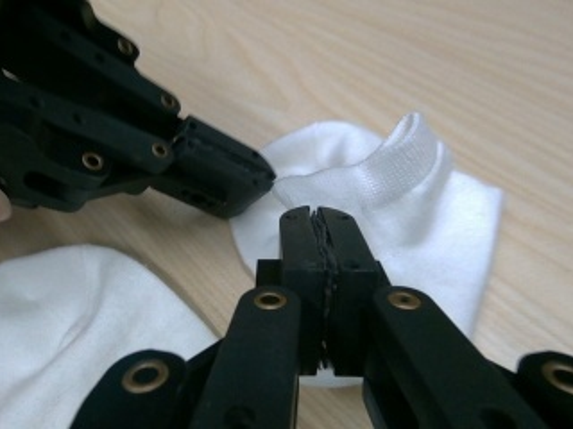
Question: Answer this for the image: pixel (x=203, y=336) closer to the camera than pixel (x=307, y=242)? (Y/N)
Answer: N

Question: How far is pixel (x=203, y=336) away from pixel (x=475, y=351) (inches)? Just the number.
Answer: 3.8

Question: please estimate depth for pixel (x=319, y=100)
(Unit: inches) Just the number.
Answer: 7.6

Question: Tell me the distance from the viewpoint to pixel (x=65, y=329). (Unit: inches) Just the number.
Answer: 5.3

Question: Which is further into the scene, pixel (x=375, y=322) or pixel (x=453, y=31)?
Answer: pixel (x=453, y=31)

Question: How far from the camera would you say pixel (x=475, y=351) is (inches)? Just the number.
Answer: 2.2

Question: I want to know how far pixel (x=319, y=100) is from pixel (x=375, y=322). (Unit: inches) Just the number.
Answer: 5.8

